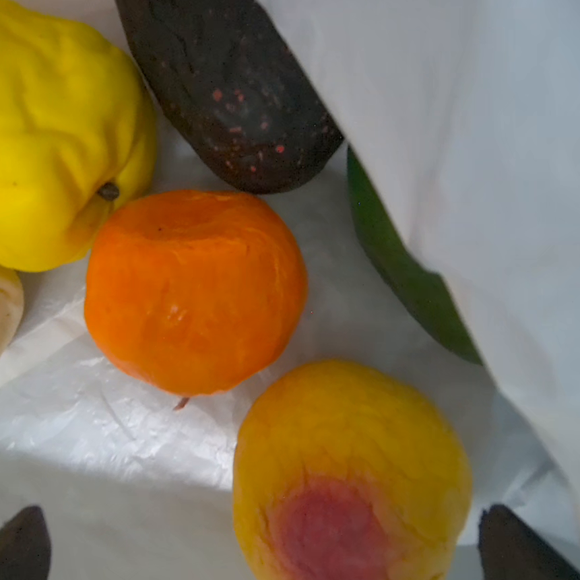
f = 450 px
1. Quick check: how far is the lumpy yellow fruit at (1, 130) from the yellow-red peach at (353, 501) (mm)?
Roughly 117 mm.
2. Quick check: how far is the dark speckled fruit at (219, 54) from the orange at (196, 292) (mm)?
Roughly 55 mm.
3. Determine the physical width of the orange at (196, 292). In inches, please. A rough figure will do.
Close to 2 in.
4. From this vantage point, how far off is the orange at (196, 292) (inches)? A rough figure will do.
Approximately 4 in.
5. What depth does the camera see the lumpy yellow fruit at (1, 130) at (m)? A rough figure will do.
0.11 m or so.
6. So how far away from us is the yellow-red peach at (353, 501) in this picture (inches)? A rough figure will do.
The camera is 4 in from the yellow-red peach at (353, 501).
